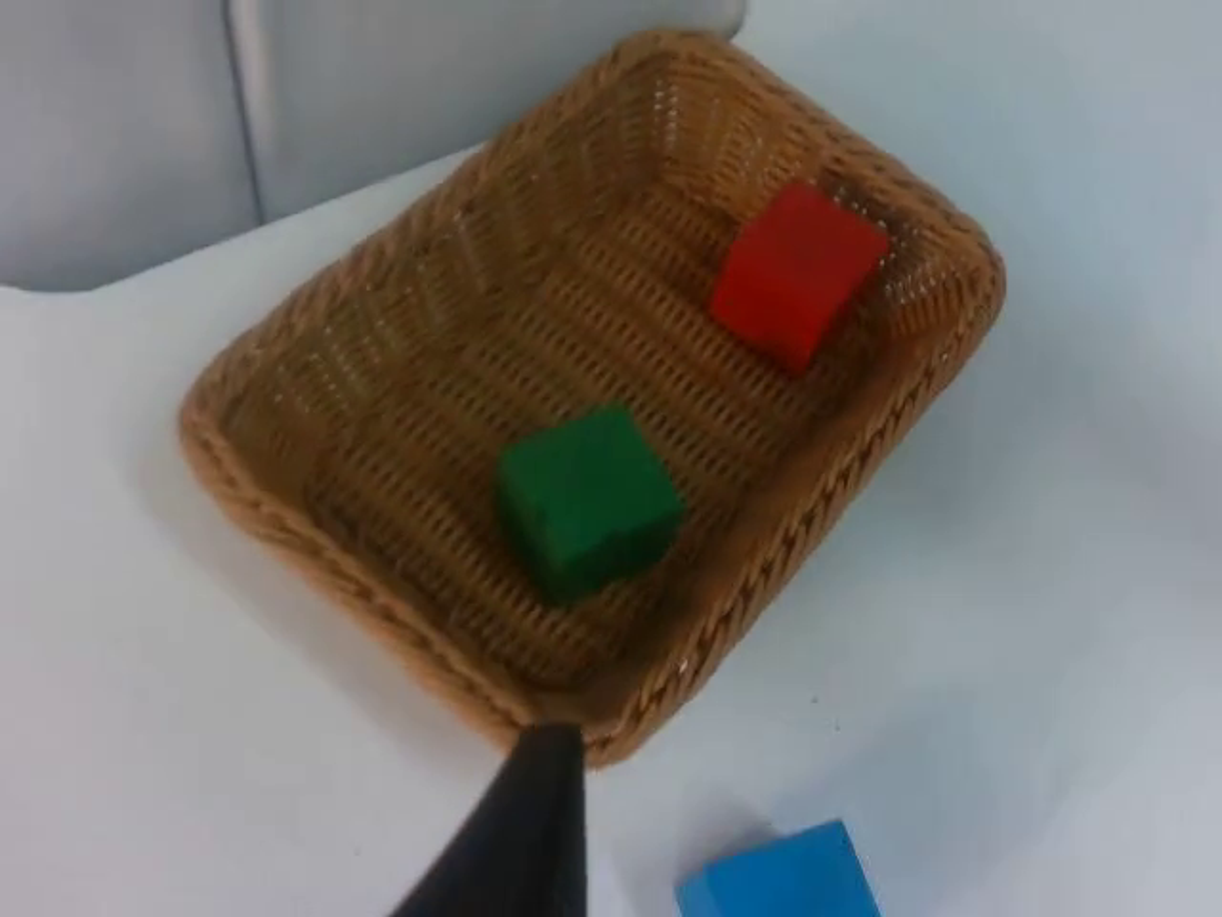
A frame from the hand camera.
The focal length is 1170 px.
(1) Which is the narrower of the two in the real world, the red cube seen at (795,266) or the basket seen at (537,295)?
Solution: red cube
(2) Direction check: does moving the green cube seen at (587,497) to the red cube seen at (795,266) mean going left or right in the image?
Solution: right
(3) Relative to the red cube seen at (795,266), which way is the basket seen at (537,295) in the photo: right or left?
Solution: left
(4) Someone wants to drag the blue cube seen at (808,874) to the green cube seen at (587,497). Do they drag it right or left in the picture?
Solution: left
